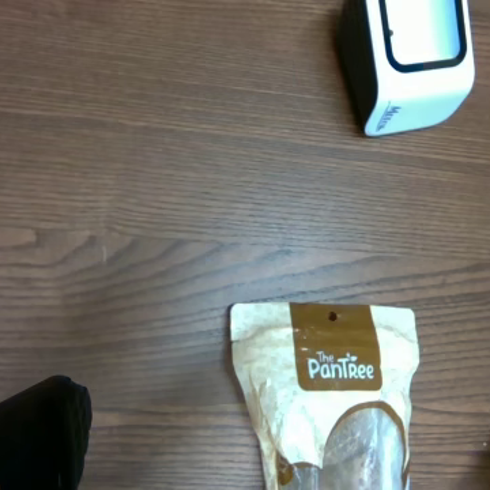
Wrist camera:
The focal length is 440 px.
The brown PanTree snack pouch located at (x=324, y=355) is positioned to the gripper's right.
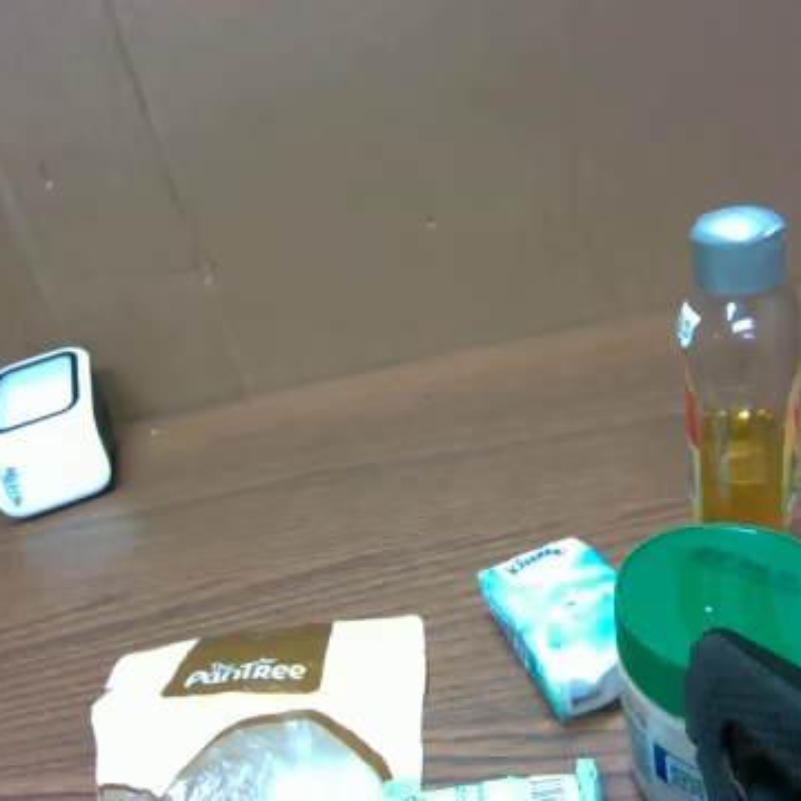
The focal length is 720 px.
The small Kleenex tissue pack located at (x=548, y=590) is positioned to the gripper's right.
